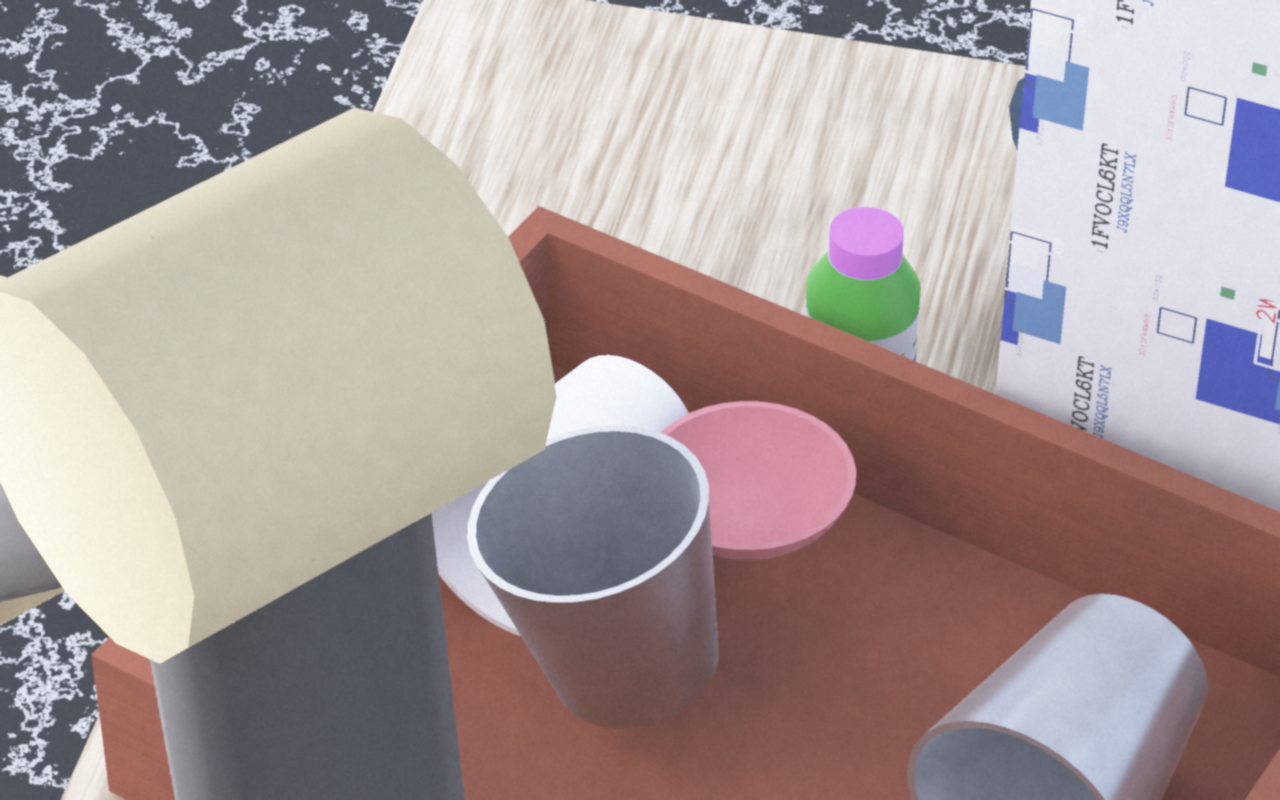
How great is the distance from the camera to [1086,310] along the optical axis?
1.533 m

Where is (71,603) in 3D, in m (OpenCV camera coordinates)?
(-0.400, 0.143, 2.822)

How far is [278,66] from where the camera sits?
326.6 cm

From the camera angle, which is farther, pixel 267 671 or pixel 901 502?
pixel 901 502

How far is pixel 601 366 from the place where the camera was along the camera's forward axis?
158.2 centimetres

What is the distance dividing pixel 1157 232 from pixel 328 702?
2.133 ft

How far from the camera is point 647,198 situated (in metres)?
1.770

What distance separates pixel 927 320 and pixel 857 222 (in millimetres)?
113

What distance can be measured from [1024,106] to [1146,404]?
141mm

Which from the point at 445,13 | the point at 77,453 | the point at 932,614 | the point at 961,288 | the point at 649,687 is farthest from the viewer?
the point at 445,13

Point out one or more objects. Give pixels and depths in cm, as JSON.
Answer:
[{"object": "bowl", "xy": [767, 476], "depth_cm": 157.2}]

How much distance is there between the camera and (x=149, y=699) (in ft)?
4.791

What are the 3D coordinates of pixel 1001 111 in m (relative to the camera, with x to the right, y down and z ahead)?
(0.164, -0.131, 1.816)

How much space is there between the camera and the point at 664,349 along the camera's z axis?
5.385 feet

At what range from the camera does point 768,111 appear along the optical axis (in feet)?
5.955

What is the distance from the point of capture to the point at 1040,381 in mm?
1567

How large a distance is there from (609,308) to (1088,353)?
0.211m

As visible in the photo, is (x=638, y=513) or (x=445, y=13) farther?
(x=445, y=13)
